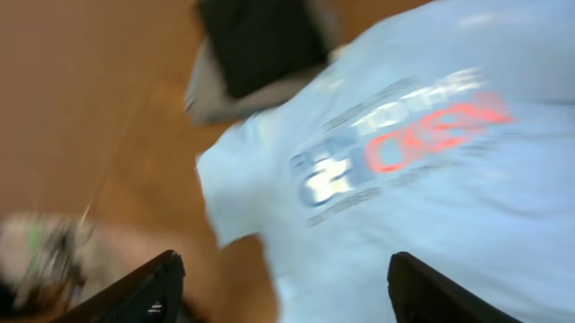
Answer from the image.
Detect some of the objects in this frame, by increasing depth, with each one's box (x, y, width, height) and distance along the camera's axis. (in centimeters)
1. light blue t-shirt: [198, 0, 377, 323]; 41.1 cm
2. black folded cloth: [199, 0, 128, 99]; 48.7 cm
3. gray folded cloth: [184, 0, 157, 125]; 56.3 cm

